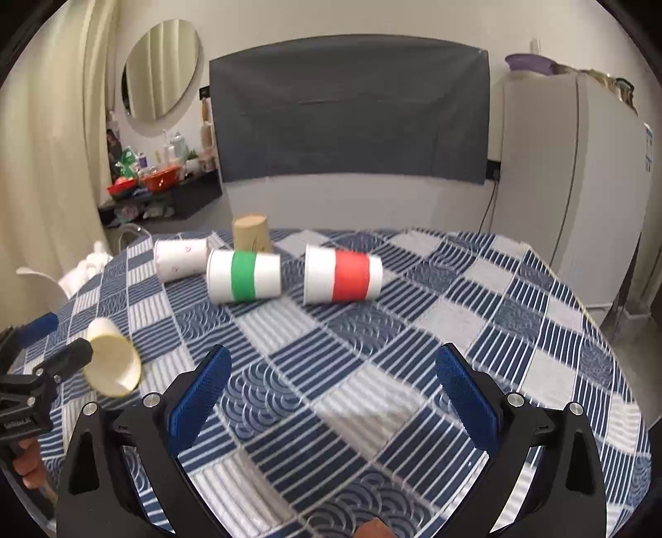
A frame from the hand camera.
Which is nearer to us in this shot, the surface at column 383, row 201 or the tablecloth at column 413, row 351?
the tablecloth at column 413, row 351
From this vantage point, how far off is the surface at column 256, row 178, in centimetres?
103.7 centimetres
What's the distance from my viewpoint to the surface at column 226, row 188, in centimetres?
108.4 centimetres
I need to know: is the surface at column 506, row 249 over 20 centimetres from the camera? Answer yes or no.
yes
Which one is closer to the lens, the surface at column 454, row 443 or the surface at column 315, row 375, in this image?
the surface at column 454, row 443
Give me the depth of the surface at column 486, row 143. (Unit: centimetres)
79.1 centimetres
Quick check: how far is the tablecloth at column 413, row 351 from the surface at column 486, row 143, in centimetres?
99.1 centimetres
